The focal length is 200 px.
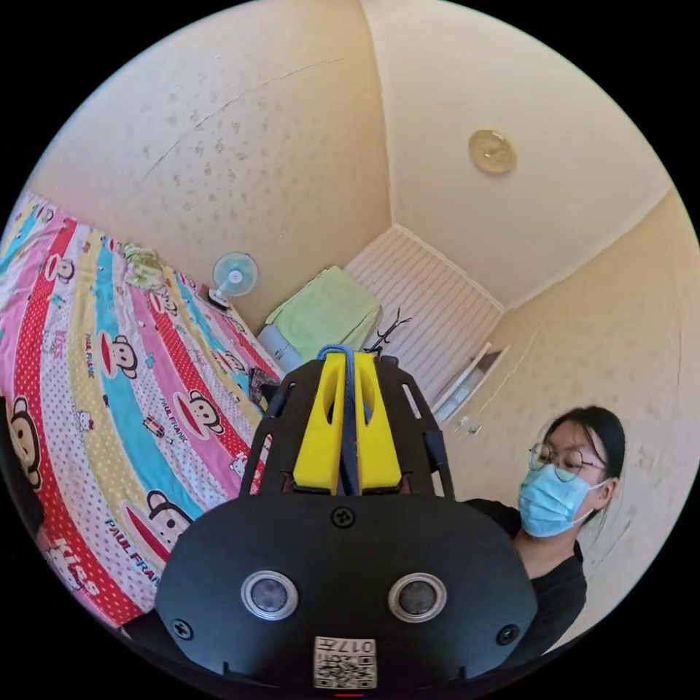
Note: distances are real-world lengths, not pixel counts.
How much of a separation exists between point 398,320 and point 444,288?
31.05 inches

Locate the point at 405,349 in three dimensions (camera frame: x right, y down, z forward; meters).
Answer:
(0.626, -0.092, 2.431)

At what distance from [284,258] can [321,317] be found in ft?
2.453

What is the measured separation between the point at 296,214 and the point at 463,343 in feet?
7.576

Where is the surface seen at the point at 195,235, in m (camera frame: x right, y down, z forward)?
(-1.047, -0.808, 0.987)

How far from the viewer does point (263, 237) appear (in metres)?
1.435

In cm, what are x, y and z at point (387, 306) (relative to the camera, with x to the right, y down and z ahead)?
(43.3, -63.2, 251.2)

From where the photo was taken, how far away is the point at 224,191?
35.60 inches

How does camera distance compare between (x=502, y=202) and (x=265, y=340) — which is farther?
(x=265, y=340)

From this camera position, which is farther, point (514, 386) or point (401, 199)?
point (401, 199)

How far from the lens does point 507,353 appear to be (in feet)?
5.197

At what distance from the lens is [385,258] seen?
259.1 cm

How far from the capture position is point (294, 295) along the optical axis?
2291mm

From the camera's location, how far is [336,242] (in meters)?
2.148

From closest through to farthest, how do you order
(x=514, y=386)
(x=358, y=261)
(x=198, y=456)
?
(x=198, y=456) → (x=514, y=386) → (x=358, y=261)

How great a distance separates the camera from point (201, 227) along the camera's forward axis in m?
0.974

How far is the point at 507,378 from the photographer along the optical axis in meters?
1.275

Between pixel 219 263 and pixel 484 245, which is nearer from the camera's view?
pixel 219 263

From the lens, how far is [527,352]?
124.4cm

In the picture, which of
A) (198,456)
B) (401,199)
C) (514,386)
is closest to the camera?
(198,456)

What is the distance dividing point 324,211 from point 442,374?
218.7 cm

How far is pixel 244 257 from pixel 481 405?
2.004 metres

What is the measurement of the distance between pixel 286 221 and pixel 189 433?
170.4 centimetres
